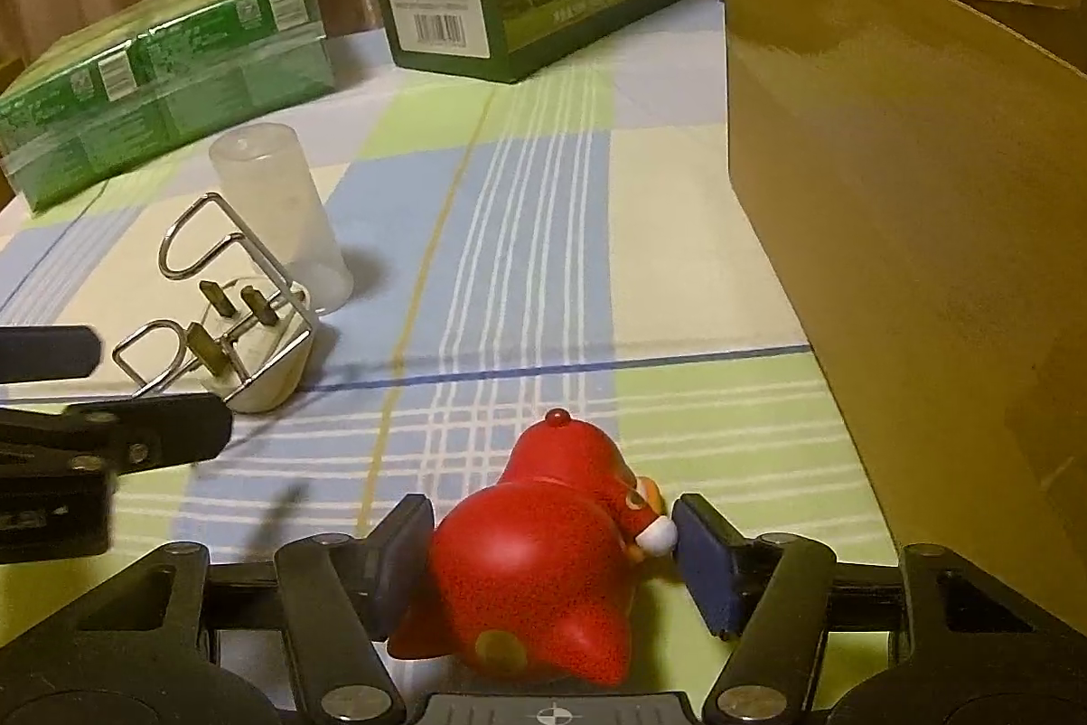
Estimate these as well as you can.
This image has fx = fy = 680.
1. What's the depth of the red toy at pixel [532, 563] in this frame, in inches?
Depth: 4.4 in.
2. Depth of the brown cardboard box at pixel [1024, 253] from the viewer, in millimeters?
Approximately 87 mm.
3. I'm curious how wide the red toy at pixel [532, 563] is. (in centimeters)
I'd say 3.8 cm.
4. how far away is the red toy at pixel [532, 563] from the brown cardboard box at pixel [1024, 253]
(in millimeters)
It comes to 97 mm.
